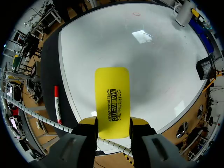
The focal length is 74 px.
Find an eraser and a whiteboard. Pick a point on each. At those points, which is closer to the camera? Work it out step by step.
Eraser: at (112, 87), depth ~ 9.4 cm
Whiteboard: at (140, 52), depth ~ 18.1 cm
Depths: 9.4 < 18.1
Closer to the camera: eraser
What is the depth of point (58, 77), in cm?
20.4
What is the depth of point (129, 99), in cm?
9.3
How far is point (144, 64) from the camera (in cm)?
17.7
